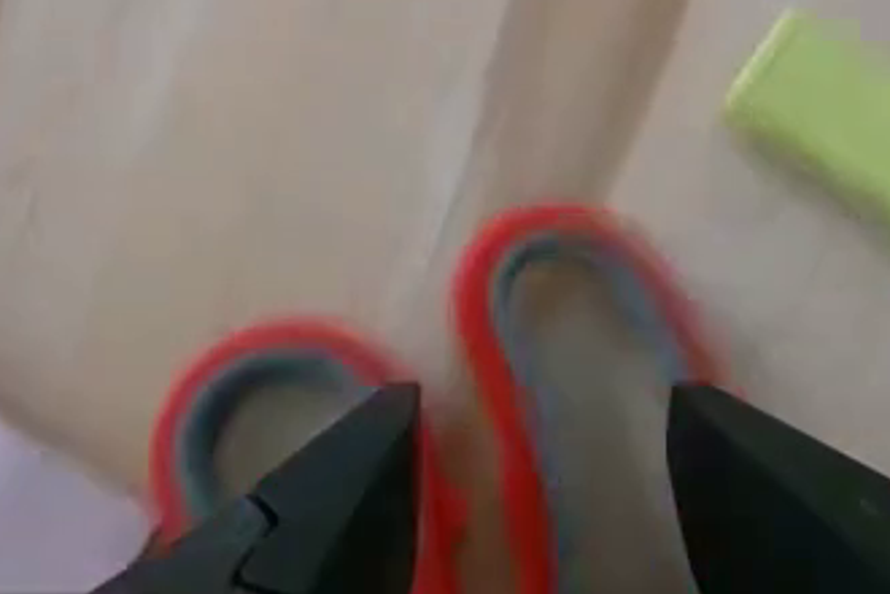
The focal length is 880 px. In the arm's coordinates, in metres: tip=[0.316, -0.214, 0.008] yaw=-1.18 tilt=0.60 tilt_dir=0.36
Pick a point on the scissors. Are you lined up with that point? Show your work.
Scissors: at (529, 490)
Where the gripper would land if lowered vertically: (547, 435)
Gap right in the picture: about -0.002 m
Gap up in the picture: about -0.008 m
Picture right, in the arm's axes = (cos(yaw), sin(yaw)) = (cos(-1.18), sin(-1.18)) = (0.381, -0.925)
Picture up, in the arm's axes = (-sin(yaw), cos(yaw)) = (0.925, 0.381)
Move = gap right * picture right + gap up * picture up = -0.002 * (0.381, -0.925) + (-0.008) * (0.925, 0.381) = (-0.008, -0.001) m
Target = tip + move = (0.316, -0.214) + (-0.008, -0.001) = (0.308, -0.215) m
Length of the move = sqrt((-0.008)^2 + (-0.001)^2) = 0.008 m
Lined up (within 0.02 m)? 0.008 < 0.02, so yes
